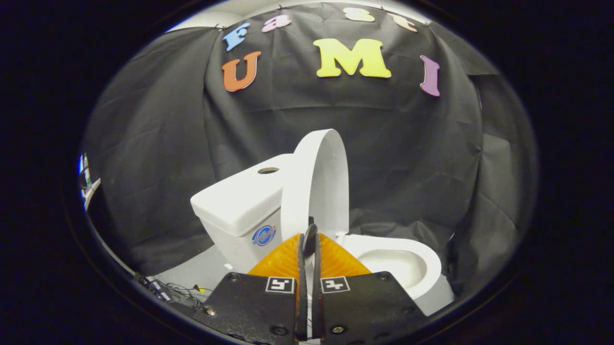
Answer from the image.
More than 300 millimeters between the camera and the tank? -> No
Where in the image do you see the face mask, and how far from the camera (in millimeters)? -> This image doesn't seem to have a face mask in it.
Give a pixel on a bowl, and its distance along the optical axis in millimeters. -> x=398, y=263, 399 millimeters
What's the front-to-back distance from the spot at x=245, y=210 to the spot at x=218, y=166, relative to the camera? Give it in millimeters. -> About 883 millimeters
